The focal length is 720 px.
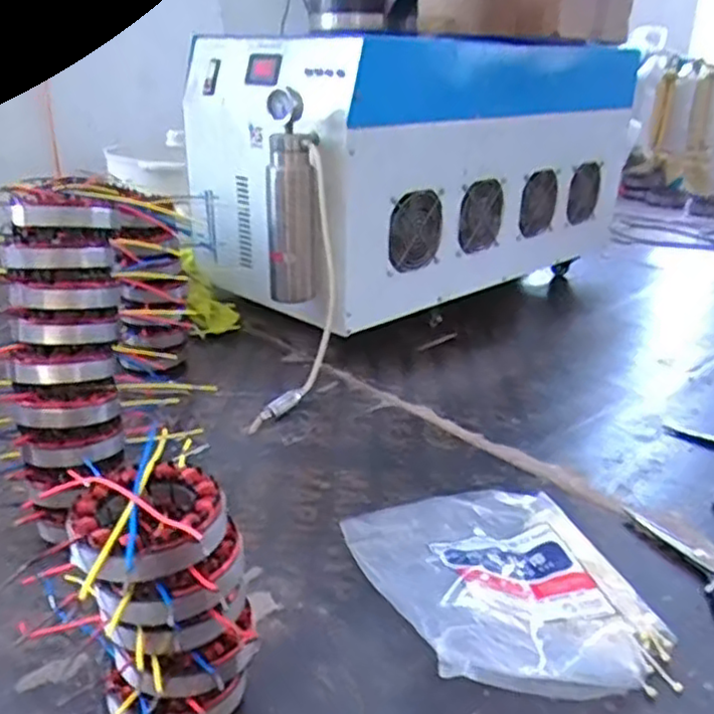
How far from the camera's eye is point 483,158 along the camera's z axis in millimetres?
1079

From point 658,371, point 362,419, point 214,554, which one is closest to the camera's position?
point 214,554

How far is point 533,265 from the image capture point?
1.272 metres

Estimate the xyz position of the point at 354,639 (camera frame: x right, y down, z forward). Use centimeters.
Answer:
(-0.2, 21.0, 53.2)

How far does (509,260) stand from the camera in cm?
121.3

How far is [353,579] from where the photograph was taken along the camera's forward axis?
1.937 ft

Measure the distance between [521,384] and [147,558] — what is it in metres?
0.684

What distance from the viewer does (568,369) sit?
102.1 centimetres

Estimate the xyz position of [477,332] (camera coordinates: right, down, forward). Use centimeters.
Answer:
(19.5, -4.0, 116.3)

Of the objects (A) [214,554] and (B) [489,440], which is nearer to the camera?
(A) [214,554]

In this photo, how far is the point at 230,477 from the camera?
0.725m

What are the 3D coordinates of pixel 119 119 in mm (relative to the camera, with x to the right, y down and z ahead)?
(-526, -526, 1584)

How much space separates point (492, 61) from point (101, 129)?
949 mm

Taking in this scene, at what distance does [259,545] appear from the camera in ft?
2.073

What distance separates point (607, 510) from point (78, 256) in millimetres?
527

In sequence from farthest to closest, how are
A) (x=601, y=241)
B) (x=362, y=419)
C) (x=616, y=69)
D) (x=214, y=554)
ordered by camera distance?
1. (x=601, y=241)
2. (x=616, y=69)
3. (x=362, y=419)
4. (x=214, y=554)

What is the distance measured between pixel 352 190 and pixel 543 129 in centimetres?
40.1

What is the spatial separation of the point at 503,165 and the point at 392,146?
0.260 metres

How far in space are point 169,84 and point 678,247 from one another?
1223mm

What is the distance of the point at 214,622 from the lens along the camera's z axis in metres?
0.423

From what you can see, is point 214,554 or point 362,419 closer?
point 214,554

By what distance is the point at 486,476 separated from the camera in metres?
0.735

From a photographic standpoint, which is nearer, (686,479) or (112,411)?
(112,411)
